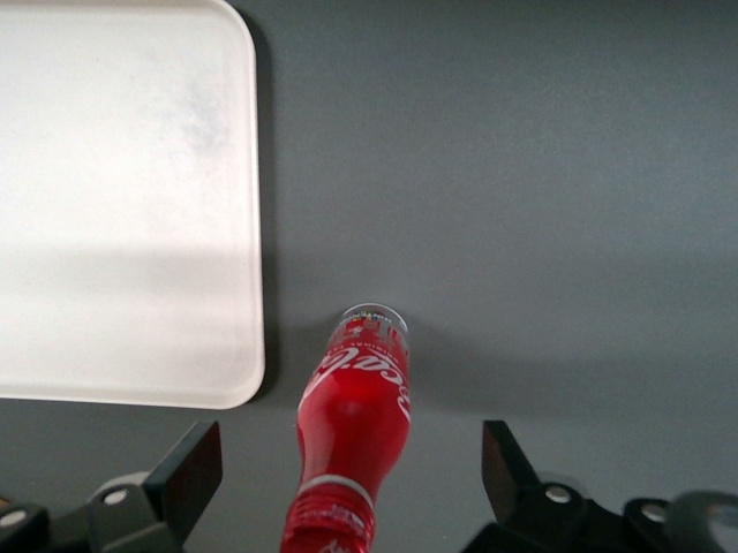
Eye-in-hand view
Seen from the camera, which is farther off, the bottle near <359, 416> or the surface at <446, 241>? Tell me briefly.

Farther: the surface at <446, 241>

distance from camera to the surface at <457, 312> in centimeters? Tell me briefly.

Roughly 30.2 cm from the viewpoint.

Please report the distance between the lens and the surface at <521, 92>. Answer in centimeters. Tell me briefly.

I'd say 27.1 cm.

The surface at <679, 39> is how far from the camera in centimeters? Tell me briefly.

It's about 26.1 cm away.

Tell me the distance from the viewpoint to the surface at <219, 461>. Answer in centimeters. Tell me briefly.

Somewhere near 14.2 cm.

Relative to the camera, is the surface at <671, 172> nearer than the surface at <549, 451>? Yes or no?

Yes.

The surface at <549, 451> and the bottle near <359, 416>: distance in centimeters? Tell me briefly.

I get 21.0 cm.

